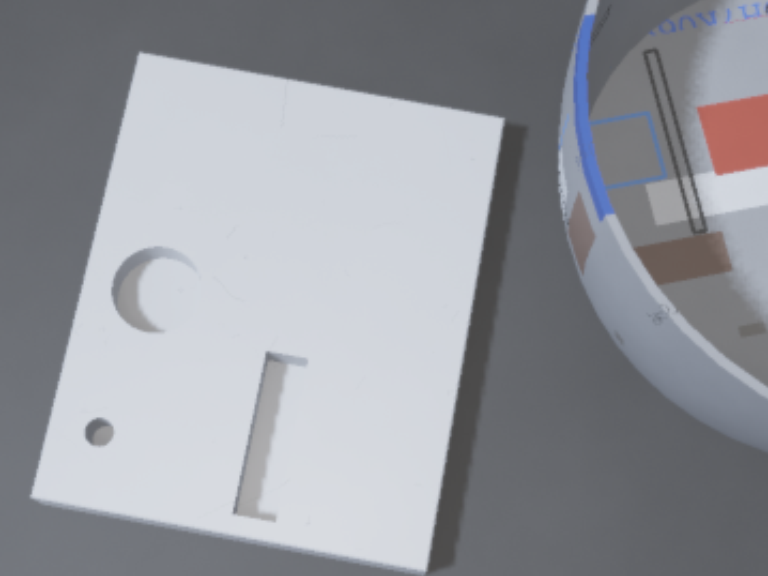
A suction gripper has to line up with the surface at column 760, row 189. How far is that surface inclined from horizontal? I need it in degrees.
0
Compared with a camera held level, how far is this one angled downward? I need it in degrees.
73
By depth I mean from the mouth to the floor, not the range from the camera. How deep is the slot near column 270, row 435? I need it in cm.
1
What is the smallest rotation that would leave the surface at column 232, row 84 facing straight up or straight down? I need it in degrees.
0
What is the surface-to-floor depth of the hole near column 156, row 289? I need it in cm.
1
